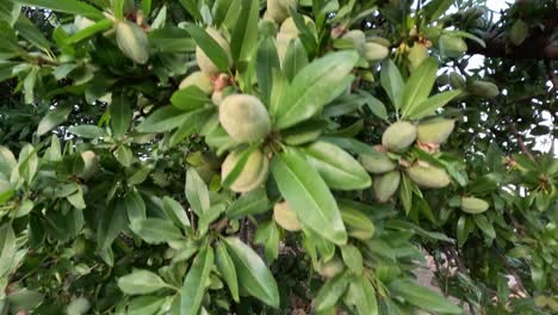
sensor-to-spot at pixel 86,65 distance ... 569 millimetres.
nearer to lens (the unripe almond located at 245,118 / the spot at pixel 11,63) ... The unripe almond located at 245,118.
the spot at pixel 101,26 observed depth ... 534 millimetres.
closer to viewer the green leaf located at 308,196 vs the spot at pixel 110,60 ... The green leaf located at 308,196.
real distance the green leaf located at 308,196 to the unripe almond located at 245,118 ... 61 millimetres.
